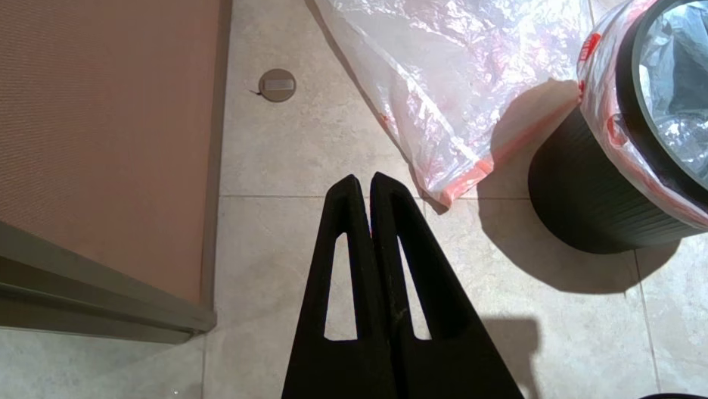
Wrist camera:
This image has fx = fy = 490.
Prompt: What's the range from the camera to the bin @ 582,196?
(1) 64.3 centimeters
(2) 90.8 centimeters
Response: 1

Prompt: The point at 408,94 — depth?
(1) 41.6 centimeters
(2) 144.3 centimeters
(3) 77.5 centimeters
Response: 3

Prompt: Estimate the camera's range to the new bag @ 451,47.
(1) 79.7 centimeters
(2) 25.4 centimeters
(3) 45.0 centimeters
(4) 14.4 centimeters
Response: 1

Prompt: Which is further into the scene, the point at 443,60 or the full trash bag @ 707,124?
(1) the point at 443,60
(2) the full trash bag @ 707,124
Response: 1

